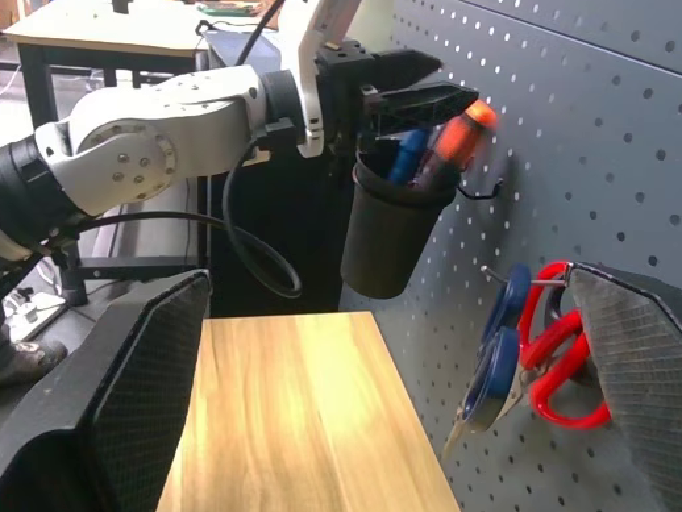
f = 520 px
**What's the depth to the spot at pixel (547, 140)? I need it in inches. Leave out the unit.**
12.8

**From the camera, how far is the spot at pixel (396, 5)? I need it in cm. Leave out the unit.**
56.4

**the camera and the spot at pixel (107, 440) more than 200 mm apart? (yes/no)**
No

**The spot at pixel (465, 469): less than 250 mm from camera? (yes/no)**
No

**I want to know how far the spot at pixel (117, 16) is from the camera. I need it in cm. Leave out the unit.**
138.8

